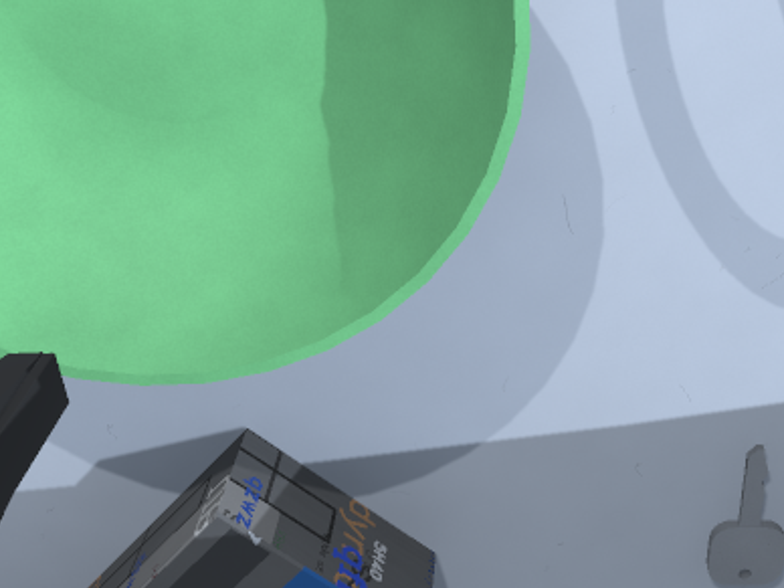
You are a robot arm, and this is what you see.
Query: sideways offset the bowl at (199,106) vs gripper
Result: Left: 82 mm
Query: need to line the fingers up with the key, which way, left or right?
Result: Right
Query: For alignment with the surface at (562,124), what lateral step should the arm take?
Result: Right: 6 mm
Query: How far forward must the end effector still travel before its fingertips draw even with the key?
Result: 153 mm
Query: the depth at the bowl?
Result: 268 mm
